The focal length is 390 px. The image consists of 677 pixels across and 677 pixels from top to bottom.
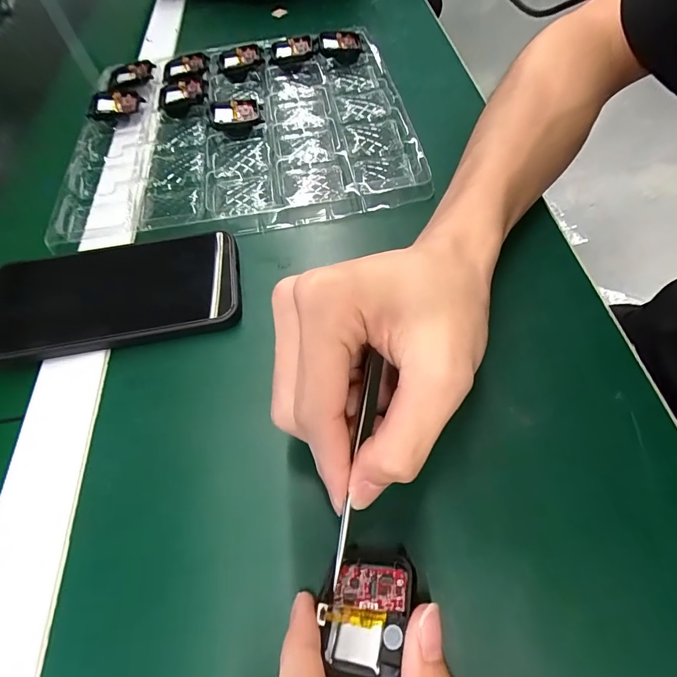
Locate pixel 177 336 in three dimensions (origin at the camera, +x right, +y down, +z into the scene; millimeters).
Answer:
(-97, -1, 236)

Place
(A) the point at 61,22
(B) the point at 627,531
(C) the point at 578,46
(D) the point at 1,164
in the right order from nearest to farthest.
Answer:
(B) the point at 627,531
(C) the point at 578,46
(D) the point at 1,164
(A) the point at 61,22

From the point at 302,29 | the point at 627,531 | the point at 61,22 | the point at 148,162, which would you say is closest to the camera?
the point at 627,531

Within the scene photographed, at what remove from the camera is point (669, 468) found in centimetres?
18.7

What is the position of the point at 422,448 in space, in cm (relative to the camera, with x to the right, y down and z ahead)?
(3.2, 4.1, 14.8)

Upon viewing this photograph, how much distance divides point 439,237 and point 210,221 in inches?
6.59

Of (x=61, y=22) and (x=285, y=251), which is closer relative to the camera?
(x=285, y=251)

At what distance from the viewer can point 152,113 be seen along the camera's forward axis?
1.188 ft

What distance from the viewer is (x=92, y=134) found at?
14.17 inches

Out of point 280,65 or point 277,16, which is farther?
point 277,16

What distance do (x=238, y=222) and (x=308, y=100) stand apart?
171mm

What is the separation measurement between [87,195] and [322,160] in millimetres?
189

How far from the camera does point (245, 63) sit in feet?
1.324

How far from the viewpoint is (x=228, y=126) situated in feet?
1.106

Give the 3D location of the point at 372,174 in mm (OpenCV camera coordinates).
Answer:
(26, -127, 304)

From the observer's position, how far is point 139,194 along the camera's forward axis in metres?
0.310

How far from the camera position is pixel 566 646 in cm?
16.3

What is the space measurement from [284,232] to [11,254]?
731 millimetres

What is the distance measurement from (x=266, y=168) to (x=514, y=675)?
0.343 metres

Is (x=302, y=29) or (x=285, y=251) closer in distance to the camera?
(x=285, y=251)

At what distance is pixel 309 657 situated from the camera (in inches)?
5.23

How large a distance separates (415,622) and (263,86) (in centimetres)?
44.1

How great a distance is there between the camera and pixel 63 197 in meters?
0.302
